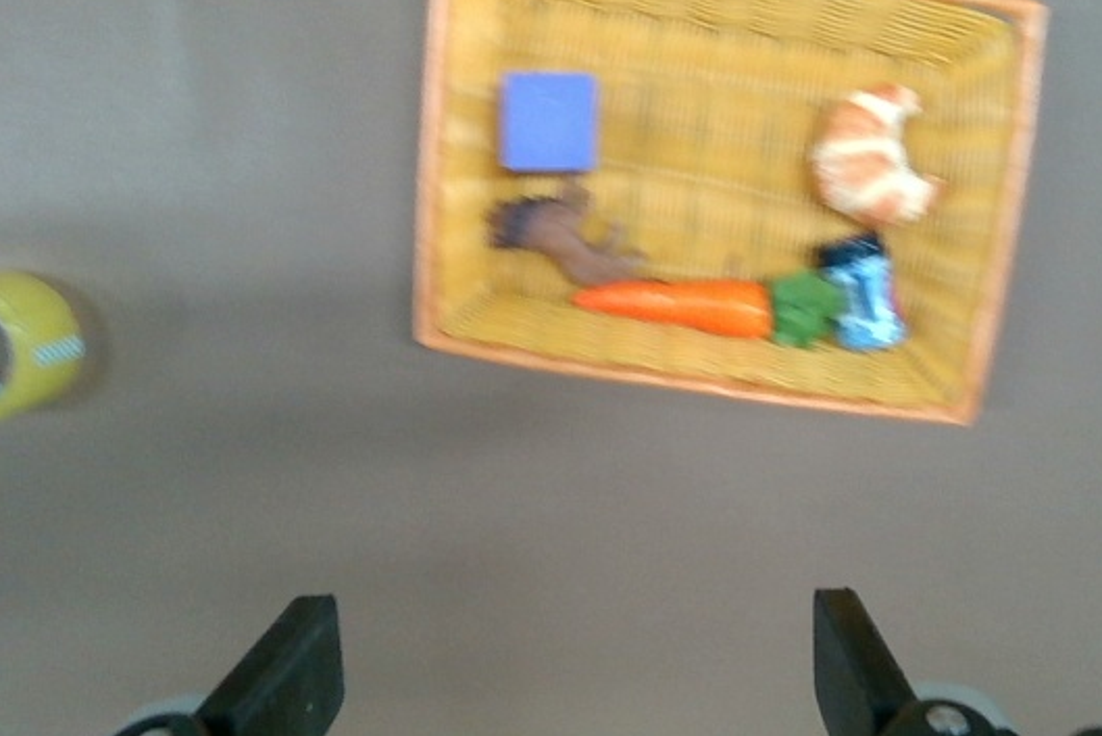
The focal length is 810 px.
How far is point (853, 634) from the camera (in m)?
0.129
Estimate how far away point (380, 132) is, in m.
0.594
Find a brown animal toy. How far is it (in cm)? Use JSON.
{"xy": [542, 224], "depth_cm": 57.9}
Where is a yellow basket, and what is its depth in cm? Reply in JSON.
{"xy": [719, 55], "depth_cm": 57.9}
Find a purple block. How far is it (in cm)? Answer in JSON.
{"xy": [548, 119], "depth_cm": 52.9}
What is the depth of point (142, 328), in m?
0.618
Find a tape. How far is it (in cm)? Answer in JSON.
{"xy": [26, 347], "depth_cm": 57.3}
